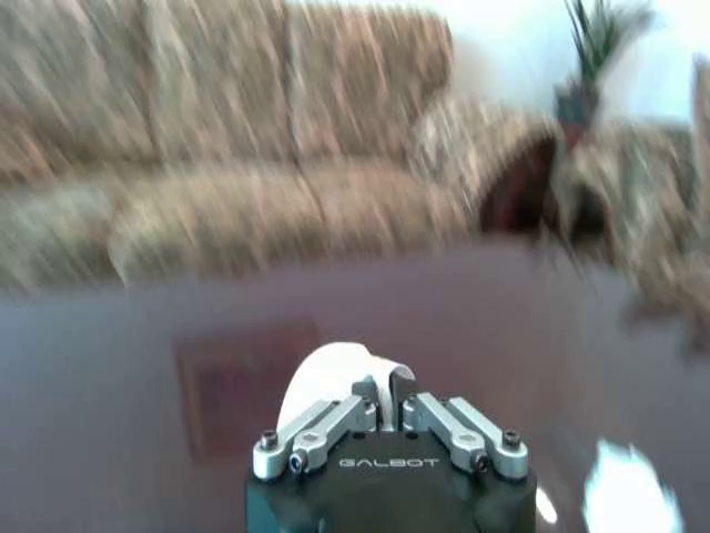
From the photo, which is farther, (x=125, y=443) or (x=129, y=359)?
(x=129, y=359)

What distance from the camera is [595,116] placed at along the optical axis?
2.046m

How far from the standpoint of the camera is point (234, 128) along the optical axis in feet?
4.819

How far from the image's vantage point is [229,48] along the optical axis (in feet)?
4.681

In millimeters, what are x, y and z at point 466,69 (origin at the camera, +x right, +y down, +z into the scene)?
(606, -860, 2044)

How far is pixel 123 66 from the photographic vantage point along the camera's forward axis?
133.6 cm

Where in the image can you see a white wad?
(333, 375)

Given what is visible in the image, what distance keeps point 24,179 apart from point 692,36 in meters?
3.411

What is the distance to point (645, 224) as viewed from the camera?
3.365 feet

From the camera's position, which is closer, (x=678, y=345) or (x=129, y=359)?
(x=129, y=359)

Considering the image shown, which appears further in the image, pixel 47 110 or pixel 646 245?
pixel 47 110

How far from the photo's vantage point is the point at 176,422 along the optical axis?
40.4 centimetres

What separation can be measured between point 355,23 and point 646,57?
2094mm

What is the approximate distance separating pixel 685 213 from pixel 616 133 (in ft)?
0.808

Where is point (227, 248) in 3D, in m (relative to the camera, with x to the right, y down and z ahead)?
(-0.359, -0.048, 0.984)

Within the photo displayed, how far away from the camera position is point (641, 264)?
1.026 m

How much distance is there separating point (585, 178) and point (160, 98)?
1.517m

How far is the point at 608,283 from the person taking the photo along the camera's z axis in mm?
712
